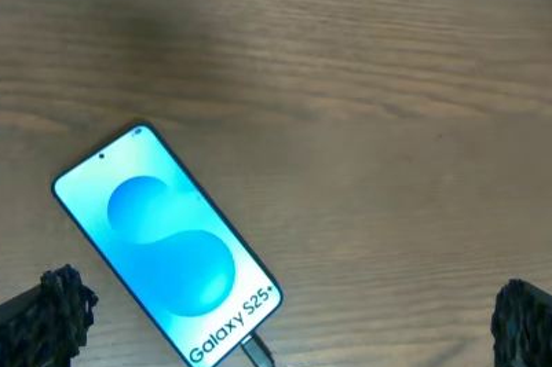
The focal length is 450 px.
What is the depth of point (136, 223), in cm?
28.8
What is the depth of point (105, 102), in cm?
31.1
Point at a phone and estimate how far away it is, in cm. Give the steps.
Position in the image: (187, 268)
Edges: (96, 152), (243, 338)
Size in pixels = √((243 - 96)² + (338 - 152)²) = 237 px
Actual size ≈ 15.4 cm
Depth = focal length × actual size / size in pixels = 450 × 15.4 / 237 = 29.2 cm
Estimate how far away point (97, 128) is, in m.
0.305
